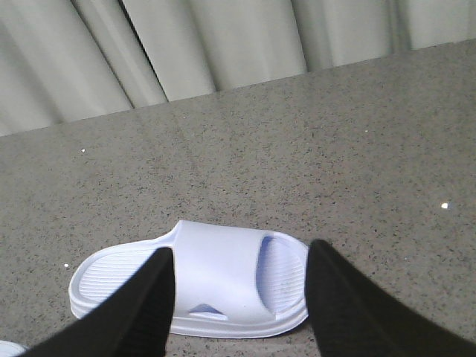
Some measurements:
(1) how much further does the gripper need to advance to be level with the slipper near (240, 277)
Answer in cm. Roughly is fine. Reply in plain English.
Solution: Around 14 cm forward.
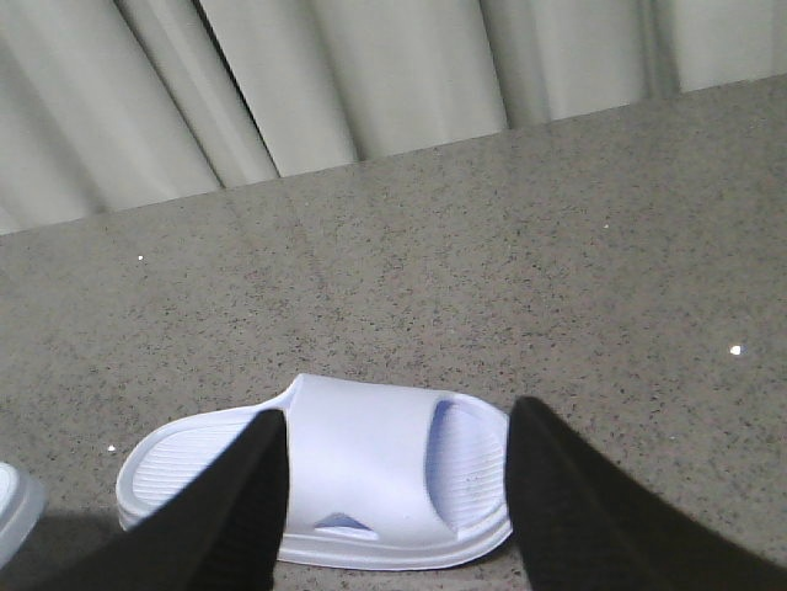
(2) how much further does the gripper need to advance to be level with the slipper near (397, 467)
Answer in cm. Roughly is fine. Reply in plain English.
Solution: Around 14 cm forward.
